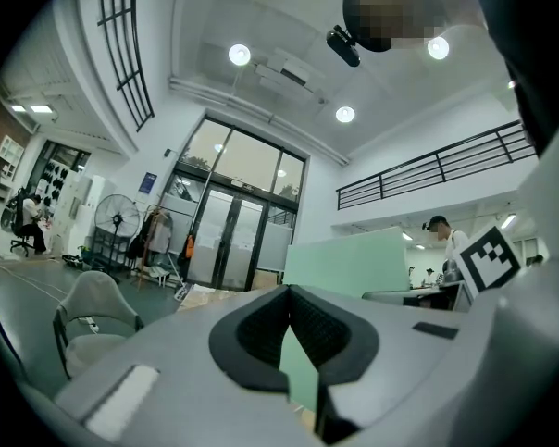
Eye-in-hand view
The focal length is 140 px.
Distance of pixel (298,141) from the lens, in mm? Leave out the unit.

3895

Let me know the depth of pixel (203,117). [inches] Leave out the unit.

119.0

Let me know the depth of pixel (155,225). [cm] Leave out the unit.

202.1

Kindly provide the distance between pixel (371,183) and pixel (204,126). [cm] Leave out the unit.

480.7

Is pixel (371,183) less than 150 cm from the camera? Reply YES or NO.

NO.

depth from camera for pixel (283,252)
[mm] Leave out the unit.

3702

